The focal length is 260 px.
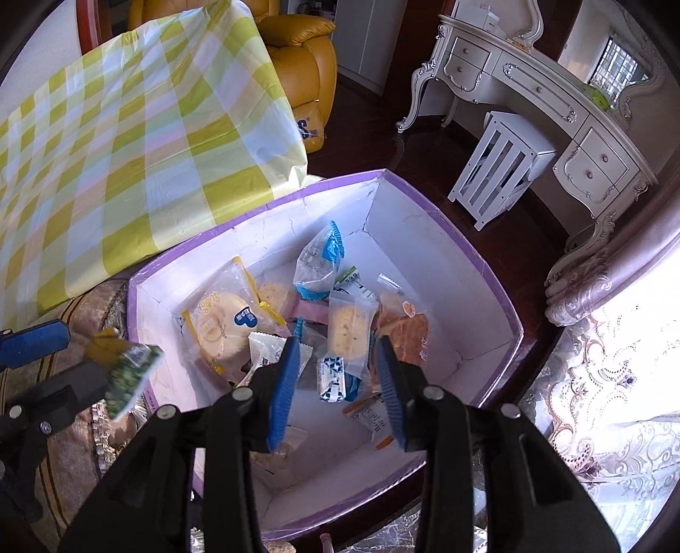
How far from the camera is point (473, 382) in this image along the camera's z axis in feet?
0.722

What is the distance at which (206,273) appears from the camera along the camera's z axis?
0.846ft

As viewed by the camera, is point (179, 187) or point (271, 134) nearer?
point (179, 187)

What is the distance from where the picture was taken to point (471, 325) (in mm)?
277

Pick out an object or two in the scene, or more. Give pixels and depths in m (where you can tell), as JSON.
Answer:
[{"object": "yellow armchair", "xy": [306, 64], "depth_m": 0.757}, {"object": "blue-ended packet", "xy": [319, 264], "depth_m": 0.285}, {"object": "white dressing table", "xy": [552, 98]}, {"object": "yellow-edged bag", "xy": [225, 328], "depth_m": 0.239}]

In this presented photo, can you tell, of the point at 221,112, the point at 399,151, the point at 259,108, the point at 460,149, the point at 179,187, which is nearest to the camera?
the point at 179,187

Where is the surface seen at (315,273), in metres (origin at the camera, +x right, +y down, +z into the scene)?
(-0.025, -0.007, 0.281)

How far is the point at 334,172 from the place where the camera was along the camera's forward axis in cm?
111.6

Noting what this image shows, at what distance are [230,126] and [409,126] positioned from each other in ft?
4.526

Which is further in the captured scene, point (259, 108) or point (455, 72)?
point (455, 72)

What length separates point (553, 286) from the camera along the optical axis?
34.44 inches

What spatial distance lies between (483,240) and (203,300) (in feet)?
3.745

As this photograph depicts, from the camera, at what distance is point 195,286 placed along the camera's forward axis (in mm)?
260

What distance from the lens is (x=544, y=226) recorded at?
1.197 meters

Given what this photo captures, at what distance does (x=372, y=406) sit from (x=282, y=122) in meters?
0.299

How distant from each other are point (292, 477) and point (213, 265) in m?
0.245

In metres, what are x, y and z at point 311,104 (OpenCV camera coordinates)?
(-0.110, -0.709, 0.883)

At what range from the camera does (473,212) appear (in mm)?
1047
